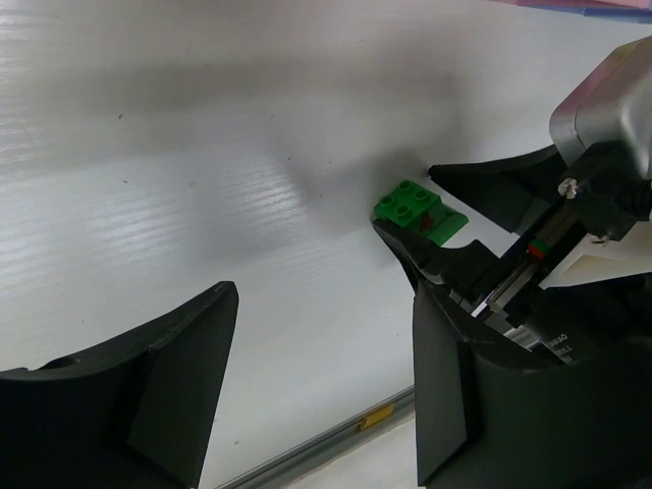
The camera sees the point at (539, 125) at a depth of 31.4 centimeters.
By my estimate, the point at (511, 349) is 8.2 centimeters from the camera.
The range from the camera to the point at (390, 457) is 45.7 centimeters.
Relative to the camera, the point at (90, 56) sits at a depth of 15.4 centimeters.
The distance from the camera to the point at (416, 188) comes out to 26.1 centimeters.
